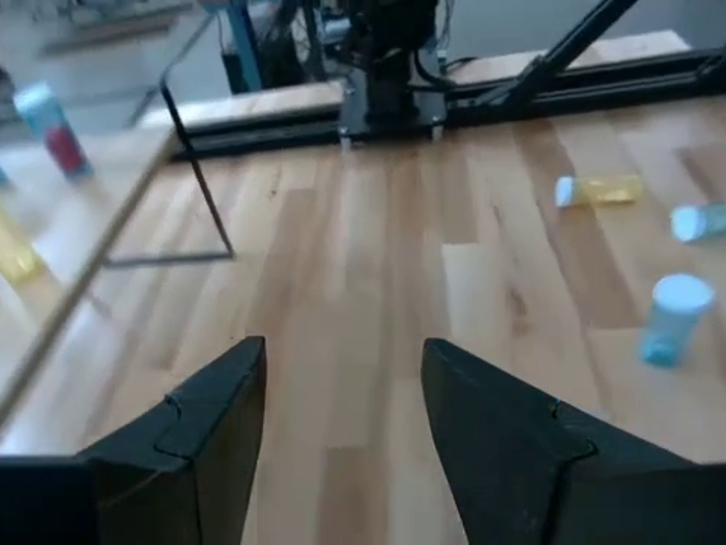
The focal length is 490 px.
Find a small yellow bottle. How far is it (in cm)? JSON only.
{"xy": [593, 189], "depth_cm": 43.0}
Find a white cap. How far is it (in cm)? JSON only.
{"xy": [684, 294], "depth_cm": 27.7}
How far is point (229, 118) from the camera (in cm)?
69.5
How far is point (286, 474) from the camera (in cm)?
31.7
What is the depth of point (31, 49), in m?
4.487
